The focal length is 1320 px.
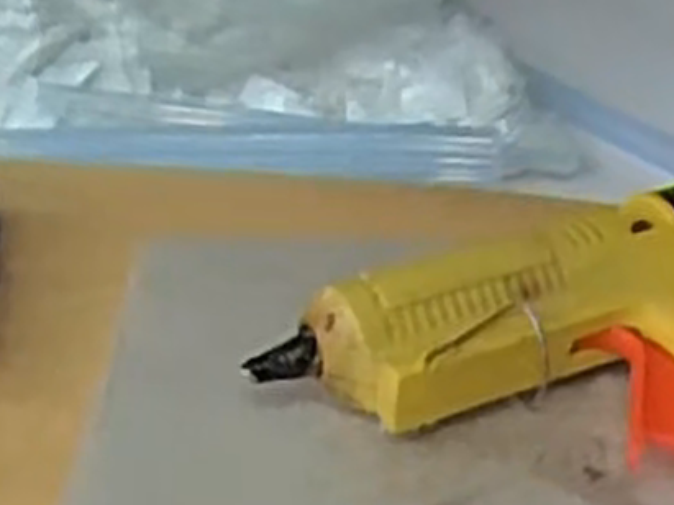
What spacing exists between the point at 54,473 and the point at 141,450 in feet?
0.085

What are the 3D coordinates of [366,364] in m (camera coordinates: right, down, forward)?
(0.009, 0.033, 0.397)

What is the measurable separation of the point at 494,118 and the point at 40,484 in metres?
0.354

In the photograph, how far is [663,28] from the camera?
3.311 ft

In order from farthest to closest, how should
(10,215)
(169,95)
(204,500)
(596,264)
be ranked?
(169,95) → (10,215) → (596,264) → (204,500)

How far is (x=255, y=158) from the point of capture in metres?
0.638

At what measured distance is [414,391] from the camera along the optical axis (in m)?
0.395

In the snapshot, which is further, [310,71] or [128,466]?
[310,71]

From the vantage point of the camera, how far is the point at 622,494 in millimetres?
395

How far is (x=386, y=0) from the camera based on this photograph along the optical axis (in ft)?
2.201

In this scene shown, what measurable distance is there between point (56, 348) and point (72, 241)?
63mm

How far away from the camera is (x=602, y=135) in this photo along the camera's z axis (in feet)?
2.375

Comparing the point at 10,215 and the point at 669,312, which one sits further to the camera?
the point at 10,215

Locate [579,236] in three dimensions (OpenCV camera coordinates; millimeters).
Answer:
(80, -5, 433)

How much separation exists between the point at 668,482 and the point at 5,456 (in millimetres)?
199

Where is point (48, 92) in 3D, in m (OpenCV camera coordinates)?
(-0.140, -0.078, 0.641)

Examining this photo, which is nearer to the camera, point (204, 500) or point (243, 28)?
point (204, 500)

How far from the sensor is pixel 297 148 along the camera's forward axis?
637 millimetres

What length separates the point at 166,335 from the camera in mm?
437

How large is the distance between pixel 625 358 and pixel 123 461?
0.161 metres

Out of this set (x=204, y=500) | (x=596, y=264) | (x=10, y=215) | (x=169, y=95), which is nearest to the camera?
(x=204, y=500)

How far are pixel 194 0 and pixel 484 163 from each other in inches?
6.57

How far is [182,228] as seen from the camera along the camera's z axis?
19.87 inches
